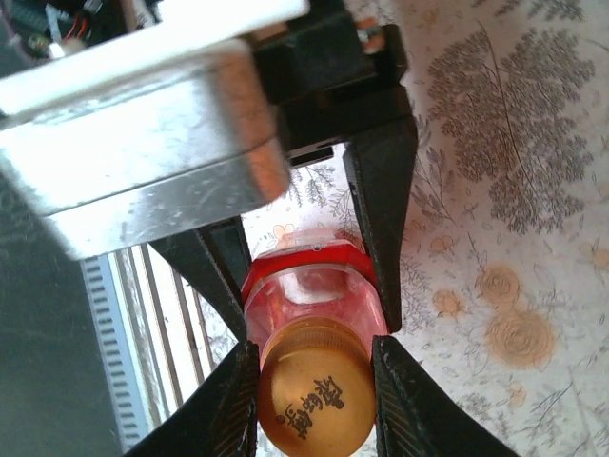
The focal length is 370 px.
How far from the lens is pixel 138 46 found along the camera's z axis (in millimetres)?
51

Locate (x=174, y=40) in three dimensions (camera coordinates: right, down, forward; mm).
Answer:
(-18, -27, 52)

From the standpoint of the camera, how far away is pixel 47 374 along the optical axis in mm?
411

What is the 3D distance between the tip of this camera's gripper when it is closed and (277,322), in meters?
0.029

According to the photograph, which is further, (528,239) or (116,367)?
(116,367)

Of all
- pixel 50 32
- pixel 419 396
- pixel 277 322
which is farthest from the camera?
pixel 50 32

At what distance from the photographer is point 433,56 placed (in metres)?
0.279

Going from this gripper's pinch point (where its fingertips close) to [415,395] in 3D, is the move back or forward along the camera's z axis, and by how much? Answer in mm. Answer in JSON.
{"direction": "back", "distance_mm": 33}

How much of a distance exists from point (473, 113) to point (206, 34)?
0.268m

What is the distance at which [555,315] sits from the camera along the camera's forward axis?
265 mm

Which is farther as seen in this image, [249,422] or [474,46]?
[474,46]

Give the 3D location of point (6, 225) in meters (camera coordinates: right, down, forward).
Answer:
(-0.335, -0.008, 0.410)

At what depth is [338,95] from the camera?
0.361ft

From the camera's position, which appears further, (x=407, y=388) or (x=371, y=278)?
(x=371, y=278)

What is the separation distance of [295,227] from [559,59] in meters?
0.228

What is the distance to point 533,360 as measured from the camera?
270 millimetres

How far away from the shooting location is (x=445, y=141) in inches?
11.02

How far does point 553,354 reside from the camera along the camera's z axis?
0.267 metres

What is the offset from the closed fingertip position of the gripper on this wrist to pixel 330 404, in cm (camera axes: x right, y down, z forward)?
(0.4, 0.9, -0.9)

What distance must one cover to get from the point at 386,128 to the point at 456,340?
0.757ft

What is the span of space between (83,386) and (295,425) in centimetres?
40.9

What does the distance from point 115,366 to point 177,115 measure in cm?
40.8

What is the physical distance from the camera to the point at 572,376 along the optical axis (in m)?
0.264

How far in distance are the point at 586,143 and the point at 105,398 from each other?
491 mm

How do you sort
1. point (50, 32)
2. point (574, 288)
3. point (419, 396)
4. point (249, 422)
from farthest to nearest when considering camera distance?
point (50, 32) > point (574, 288) > point (249, 422) > point (419, 396)

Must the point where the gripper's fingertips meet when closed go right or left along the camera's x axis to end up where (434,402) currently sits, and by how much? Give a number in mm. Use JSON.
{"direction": "right", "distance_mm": 19}

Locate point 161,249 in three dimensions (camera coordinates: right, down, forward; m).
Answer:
(-0.048, 0.006, 0.122)
